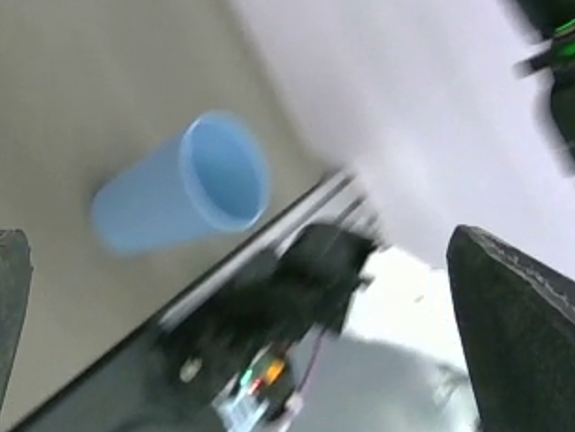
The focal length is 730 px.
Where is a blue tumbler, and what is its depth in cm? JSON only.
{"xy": [161, 197], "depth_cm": 53.1}
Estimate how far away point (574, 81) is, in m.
0.40
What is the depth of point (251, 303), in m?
0.62
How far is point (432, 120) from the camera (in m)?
0.85
